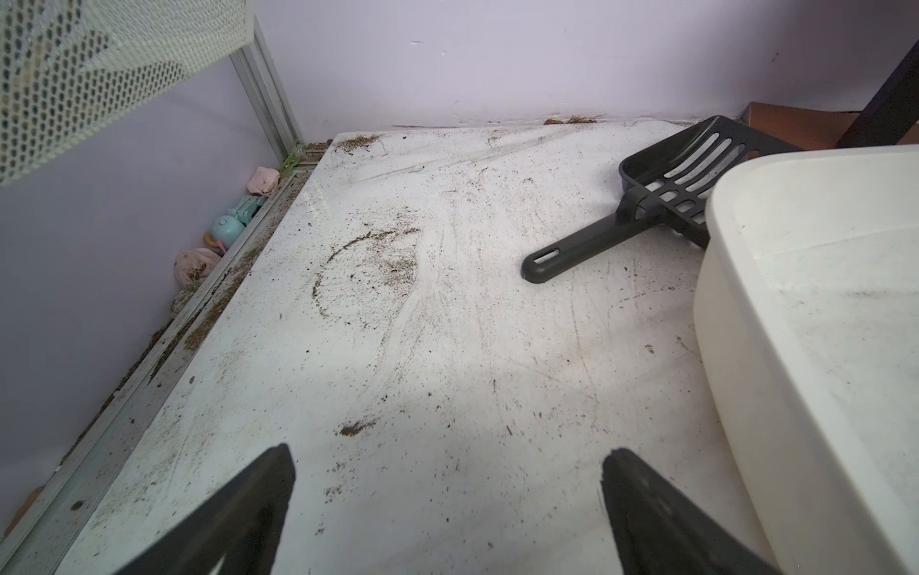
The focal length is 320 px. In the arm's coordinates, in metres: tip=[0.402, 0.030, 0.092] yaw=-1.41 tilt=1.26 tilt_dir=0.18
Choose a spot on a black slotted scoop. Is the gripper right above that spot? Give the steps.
Black slotted scoop: pixel (671, 174)
Going straight down, the gripper lands at: (466, 525)
Gap right in the picture: about 0.203 m
Gap up in the picture: about 0.248 m
Picture right, in the arm's axes = (cos(yaw), sin(yaw)) = (cos(-1.41), sin(-1.41)) = (0.160, -0.987)
Picture up, in the arm's axes = (-sin(yaw), cos(yaw)) = (0.987, 0.160)
Move = gap right * picture right + gap up * picture up = 0.203 * (0.160, -0.987) + 0.248 * (0.987, 0.160) = (0.277, -0.161) m
Goal = tip + move = (0.402, 0.030) + (0.277, -0.161) = (0.679, -0.131) m
Distance to move = sqrt(0.277^2 + (-0.161)^2) = 0.320 m
Lined up (within 0.02 m)? 0.320 >= 0.02, so no
